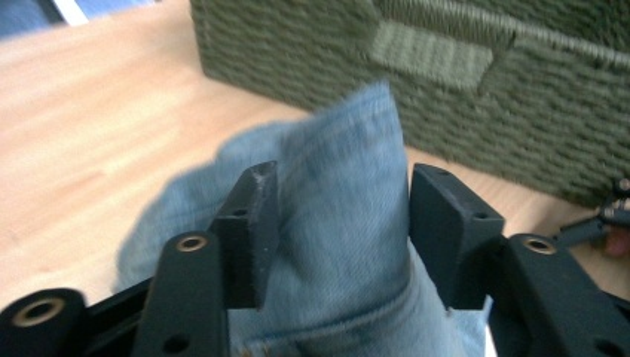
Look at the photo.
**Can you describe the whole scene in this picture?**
A black two-fingered gripper is positioned around a bunched-up piece of blue denim on a light wooden surface. Behind it stands a green woven basket, and part of another dark device is visible at the right edge.

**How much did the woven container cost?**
The photo doesn't show what it cost, so I can't tell.

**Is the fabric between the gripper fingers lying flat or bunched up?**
Bunched up

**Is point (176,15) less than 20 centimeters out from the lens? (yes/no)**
no

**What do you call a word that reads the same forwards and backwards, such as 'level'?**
It is called a palindrome.

